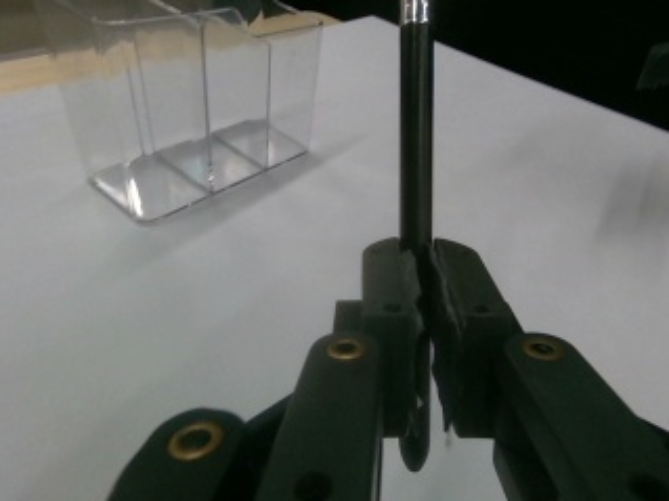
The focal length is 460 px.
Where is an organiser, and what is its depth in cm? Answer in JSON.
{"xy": [187, 70], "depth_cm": 20.5}
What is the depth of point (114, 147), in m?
0.212
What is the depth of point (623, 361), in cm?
22.5
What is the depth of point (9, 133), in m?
0.269
